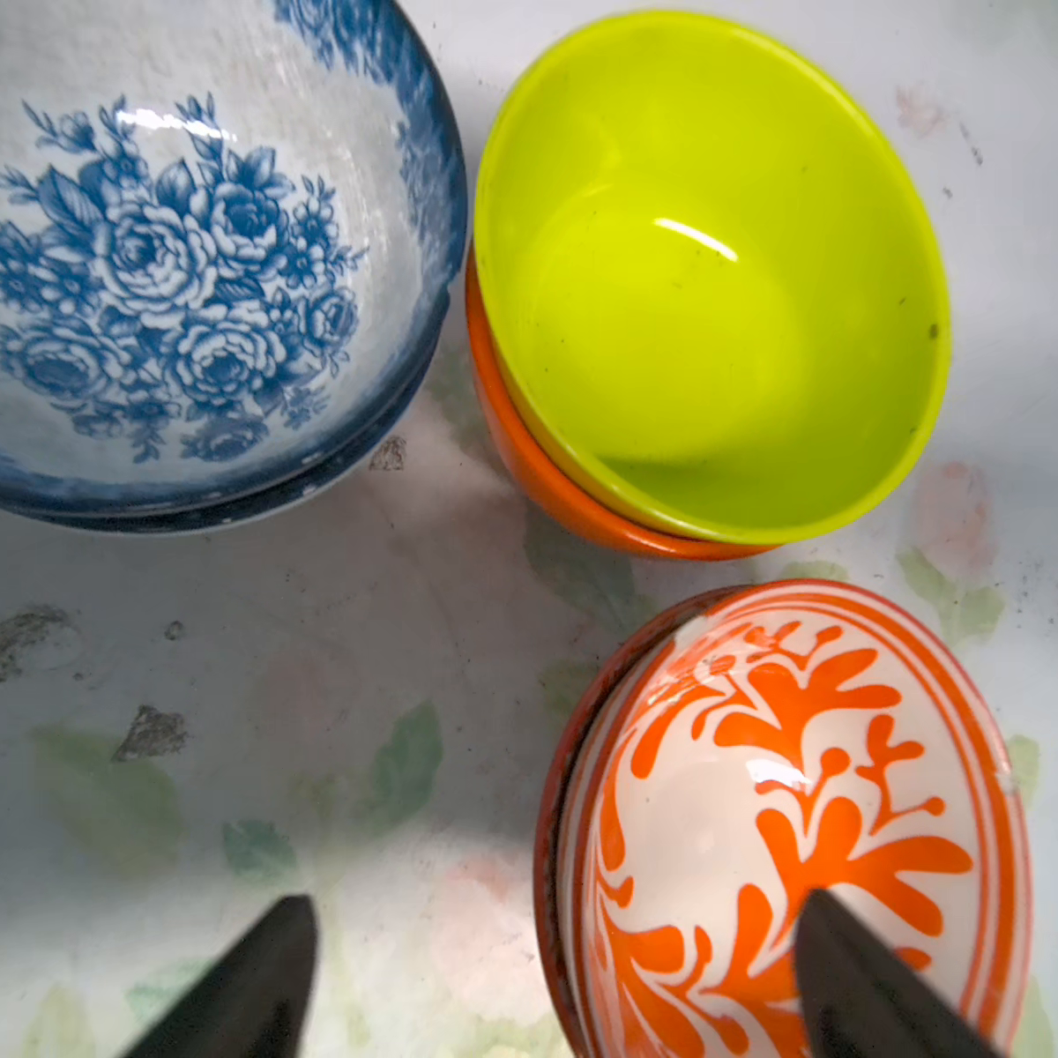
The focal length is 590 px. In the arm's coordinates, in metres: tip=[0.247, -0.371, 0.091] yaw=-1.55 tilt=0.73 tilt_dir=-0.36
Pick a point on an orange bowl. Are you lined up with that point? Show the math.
Orange bowl: at (545, 482)
Where the gripper would land if lowered vertically: (528, 873)
Gap right in the picture ≈ 0.007 m
Gap up in the picture ≈ 0.074 m
Picture right, in the arm's axes = (cos(yaw), sin(yaw)) = (cos(-1.55), sin(-1.55)) = (0.021, -1.000)
Picture up, in the arm's axes = (-sin(yaw), cos(yaw)) = (1.000, 0.021)
Move = gap right × picture right + gap up × picture up = 0.007 × (0.021, -1.000) + 0.074 × (1.000, 0.021) = (0.074, -0.005) m
Target = tip + move = (0.247, -0.371) + (0.074, -0.005) = (0.321, -0.376) m
Length of the move = √(0.074² + (-0.005)²) = 0.074 m
Lined up (within 0.02 m)? 0.074 ≥ 0.02, so no
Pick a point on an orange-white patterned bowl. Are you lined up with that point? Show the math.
Orange-white patterned bowl: at (792, 755)
Where the gripper would land if lowered vertically: (528, 873)
Gap right in the picture ≈ 0.083 m
Gap up in the picture ≈ 0.014 m
Picture right, in the arm's axes = (cos(yaw), sin(yaw)) = (cos(-1.55), sin(-1.55)) = (0.021, -1.000)
Picture up, in the arm's axes = (-sin(yaw), cos(yaw)) = (1.000, 0.021)
Move = gap right × picture right + gap up × picture up = 0.083 × (0.021, -1.000) + 0.014 × (1.000, 0.021) = (0.016, -0.083) m
Target = tip + move = (0.247, -0.371) + (0.016, -0.083) = (0.263, -0.454) m
Length of the move = √(0.016² + (-0.083)²) = 0.085 m
Lined up (within 0.02 m)? 0.085 ≥ 0.02, so no
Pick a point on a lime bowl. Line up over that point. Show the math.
Lime bowl: at (709, 262)
Where the gripper would land if lowered vertically: (528, 873)
Gap right in the picture ≈ 0.055 m
Gap up in the picture ≈ 0.139 m
Picture right, in the arm's axes = (cos(yaw), sin(yaw)) = (cos(-1.55), sin(-1.55)) = (0.021, -1.000)
Picture up, in the arm's axes = (-sin(yaw), cos(yaw)) = (1.000, 0.021)
Move = gap right × picture right + gap up × picture up = 0.055 × (0.021, -1.000) + 0.139 × (1.000, 0.021) = (0.140, -0.052) m
Target = tip + move = (0.247, -0.371) + (0.140, -0.052) = (0.387, -0.423) m
Length of the move = √(0.140² + (-0.052)²) = 0.149 m
Lined up before the move (within 0.02 m)? 0.149 ≥ 0.02, so no
